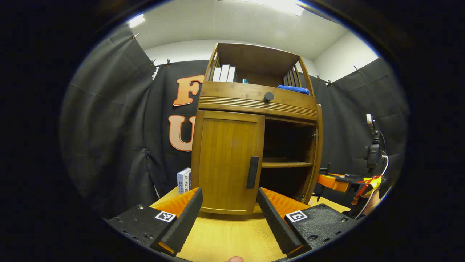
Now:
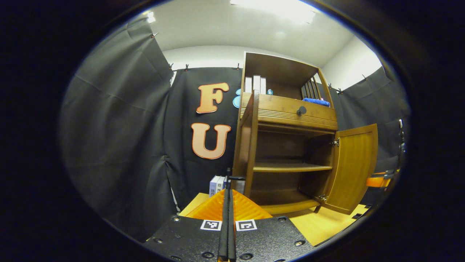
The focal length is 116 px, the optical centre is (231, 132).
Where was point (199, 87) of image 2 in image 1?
[178, 80]
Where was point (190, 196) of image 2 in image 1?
[170, 189]
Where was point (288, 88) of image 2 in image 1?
[268, 78]
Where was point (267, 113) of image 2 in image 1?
[227, 101]
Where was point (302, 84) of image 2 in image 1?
[284, 74]
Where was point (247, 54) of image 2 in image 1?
[220, 44]
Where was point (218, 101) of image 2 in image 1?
[194, 93]
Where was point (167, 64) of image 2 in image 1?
[149, 61]
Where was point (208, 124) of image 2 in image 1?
[184, 116]
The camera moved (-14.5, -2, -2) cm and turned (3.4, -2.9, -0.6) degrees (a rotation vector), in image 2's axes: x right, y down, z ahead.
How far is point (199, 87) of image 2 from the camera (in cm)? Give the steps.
Same point in image 1: (178, 80)
Lens distortion: too large to triangulate
Depth by eye: about 94.8 cm
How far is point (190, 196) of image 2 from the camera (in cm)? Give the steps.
Same point in image 1: (170, 189)
Lens distortion: too large to triangulate
Depth by eye: about 89.6 cm
